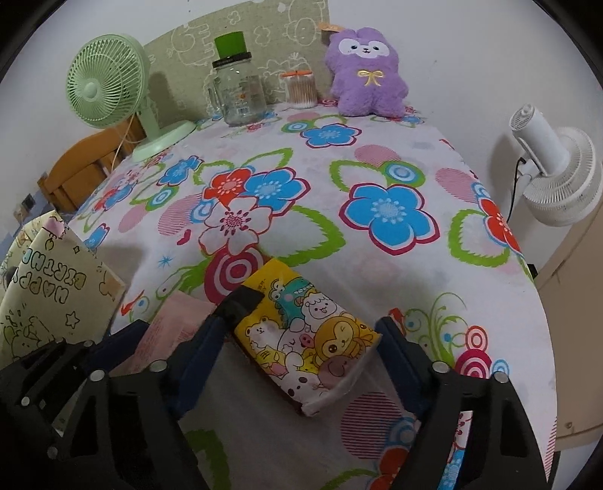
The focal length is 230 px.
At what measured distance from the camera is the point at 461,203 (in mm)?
171

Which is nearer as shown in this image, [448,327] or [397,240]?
[448,327]

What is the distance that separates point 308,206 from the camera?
0.19 metres

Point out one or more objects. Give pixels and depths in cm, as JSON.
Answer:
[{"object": "yellow cartoon-animal tissue pack", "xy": [309, 332], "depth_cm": 10.0}]

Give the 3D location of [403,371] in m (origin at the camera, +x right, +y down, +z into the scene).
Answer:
(0.039, 0.042, 0.073)

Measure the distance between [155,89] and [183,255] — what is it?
576 millimetres

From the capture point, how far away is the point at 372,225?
167 mm

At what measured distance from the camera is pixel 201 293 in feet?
0.49

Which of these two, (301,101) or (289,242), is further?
(301,101)

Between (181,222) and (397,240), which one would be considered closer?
(397,240)

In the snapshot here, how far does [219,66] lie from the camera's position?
280 millimetres

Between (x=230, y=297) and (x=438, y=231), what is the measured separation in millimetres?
153

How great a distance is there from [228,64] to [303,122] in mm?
174

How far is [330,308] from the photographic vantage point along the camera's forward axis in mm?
104

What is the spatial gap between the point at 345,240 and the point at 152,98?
0.66m

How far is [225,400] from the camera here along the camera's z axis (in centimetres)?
10.4

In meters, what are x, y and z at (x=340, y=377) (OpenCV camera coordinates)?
(0.017, 0.050, 0.088)

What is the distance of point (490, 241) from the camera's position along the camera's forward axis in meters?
0.14
